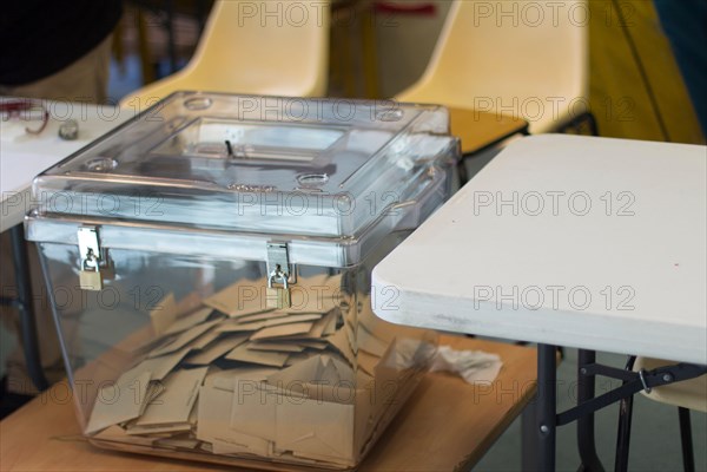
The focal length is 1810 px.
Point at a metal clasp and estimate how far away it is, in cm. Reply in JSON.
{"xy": [91, 260], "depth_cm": 213.1}
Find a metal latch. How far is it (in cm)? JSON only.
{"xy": [279, 276], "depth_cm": 203.8}
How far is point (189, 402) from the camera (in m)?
2.17
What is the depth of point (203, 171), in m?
2.20
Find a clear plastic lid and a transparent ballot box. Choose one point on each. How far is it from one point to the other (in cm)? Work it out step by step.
Clear plastic lid: pixel (252, 166), depth ≈ 221.8 cm
Transparent ballot box: pixel (242, 276), depth ≈ 210.0 cm
Difference across the image ≈ 13.2 cm
Depth difference = 221.8 − 210.0 = 11.8 cm
Total distance = √(difference across the image² + depth difference²) = √(13.2² + 11.8²) = 17.7 cm
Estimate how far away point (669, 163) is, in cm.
211.6
